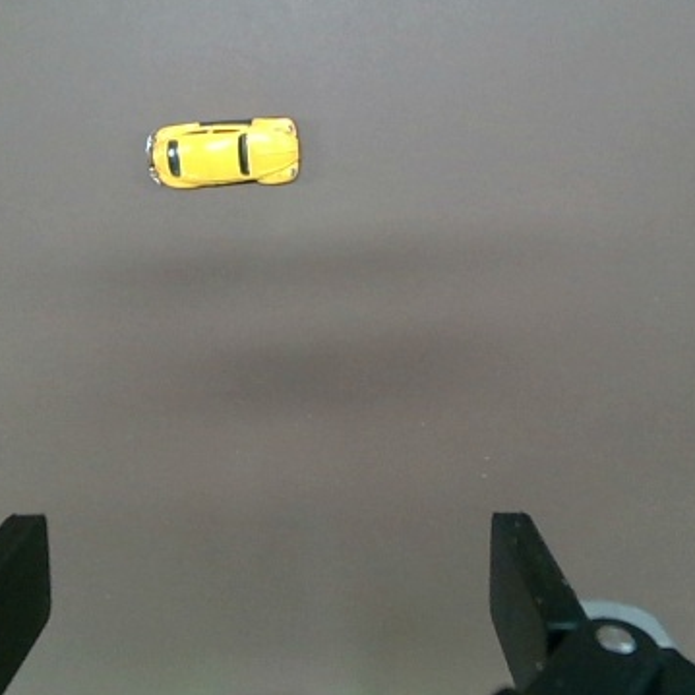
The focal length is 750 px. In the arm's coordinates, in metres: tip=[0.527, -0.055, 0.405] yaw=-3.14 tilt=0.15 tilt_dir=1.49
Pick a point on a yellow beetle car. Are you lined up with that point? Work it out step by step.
Yellow beetle car: pixel (194, 155)
Going straight down, the gripper lands at: (312, 194)
Error right in the image ≈ -0.083 m
Error up in the image ≈ 0.035 m
Image right, in the arm's axes = (cos(yaw), sin(yaw)) = (cos(-3.14), sin(-3.14)) = (-1.000, -0.002)
Image up, in the arm's axes = (-sin(yaw), cos(yaw)) = (0.002, -1.000)
Move = error right · image right + error up · image up = -0.083 · (-1.000, -0.002) + 0.035 · (0.002, -1.000) = (0.083, -0.035) m
Target = tip + move = (0.527, -0.055) + (0.083, -0.035) = (0.610, -0.090) m
Length of the move = √(0.083² + (-0.035)²) = 0.090 m
Lined up (within 0.02 m)? 0.090 ≥ 0.02, so no
